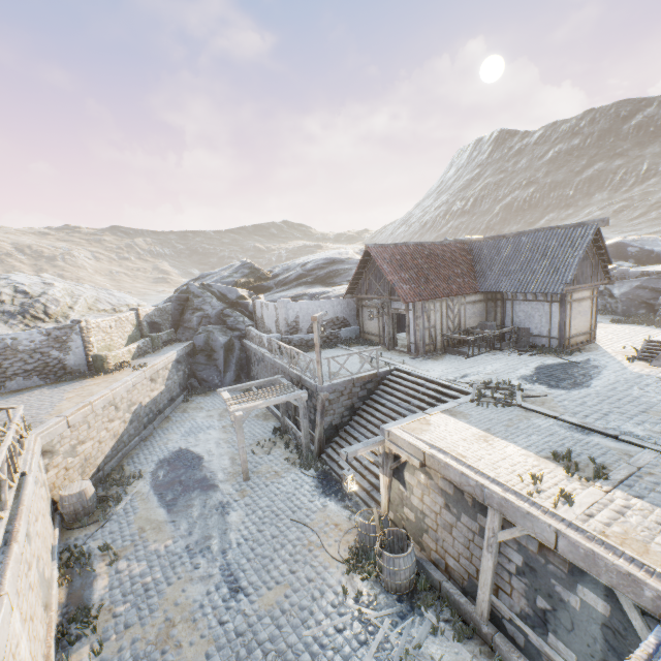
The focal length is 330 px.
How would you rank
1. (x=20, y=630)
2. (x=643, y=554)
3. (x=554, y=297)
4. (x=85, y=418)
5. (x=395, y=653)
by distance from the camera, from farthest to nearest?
(x=554, y=297), (x=85, y=418), (x=395, y=653), (x=20, y=630), (x=643, y=554)

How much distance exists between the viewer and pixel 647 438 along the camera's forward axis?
8.33 meters

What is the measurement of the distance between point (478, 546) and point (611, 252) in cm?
3686

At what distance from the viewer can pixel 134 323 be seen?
24.2m

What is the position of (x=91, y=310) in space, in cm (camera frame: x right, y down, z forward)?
(-2017, -170, 2788)

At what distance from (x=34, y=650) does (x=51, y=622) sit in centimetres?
171

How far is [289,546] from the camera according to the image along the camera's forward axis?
996 centimetres

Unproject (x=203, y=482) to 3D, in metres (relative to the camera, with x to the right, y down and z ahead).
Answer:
(-5.16, 6.21, 13.47)

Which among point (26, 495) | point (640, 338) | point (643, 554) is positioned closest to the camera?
point (643, 554)

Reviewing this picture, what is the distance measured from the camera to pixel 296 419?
16.6 metres

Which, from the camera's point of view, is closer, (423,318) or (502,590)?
(502,590)

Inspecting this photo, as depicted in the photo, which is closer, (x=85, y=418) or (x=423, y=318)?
(x=85, y=418)

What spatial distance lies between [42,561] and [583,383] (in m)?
17.6

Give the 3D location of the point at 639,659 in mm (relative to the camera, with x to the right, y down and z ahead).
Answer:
(3813, 4055, 4074)

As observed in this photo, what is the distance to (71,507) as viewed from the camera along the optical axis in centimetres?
1159

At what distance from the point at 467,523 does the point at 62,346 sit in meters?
21.1

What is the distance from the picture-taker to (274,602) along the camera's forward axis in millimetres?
8305

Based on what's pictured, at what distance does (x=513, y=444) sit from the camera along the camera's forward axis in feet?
28.2

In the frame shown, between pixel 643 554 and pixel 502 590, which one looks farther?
pixel 502 590

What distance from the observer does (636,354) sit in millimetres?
14219

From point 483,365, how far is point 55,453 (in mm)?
17532

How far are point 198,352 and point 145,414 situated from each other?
769 cm

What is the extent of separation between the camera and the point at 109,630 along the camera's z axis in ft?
26.1
